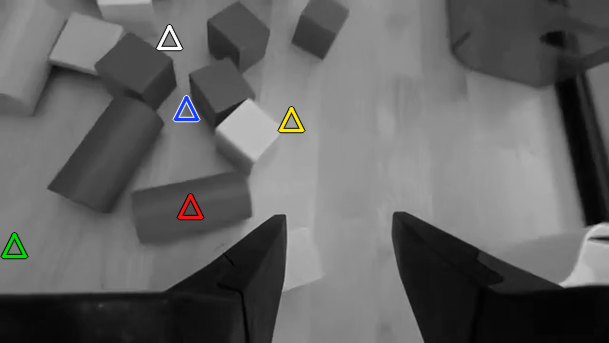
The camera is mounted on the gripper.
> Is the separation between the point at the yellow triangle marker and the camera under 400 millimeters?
yes
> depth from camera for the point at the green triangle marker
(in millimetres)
160
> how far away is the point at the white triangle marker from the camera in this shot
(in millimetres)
217
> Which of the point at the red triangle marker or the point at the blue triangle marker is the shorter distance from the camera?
point at the red triangle marker
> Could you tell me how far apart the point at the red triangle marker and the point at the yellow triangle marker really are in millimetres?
98
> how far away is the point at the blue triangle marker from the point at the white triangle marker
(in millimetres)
56
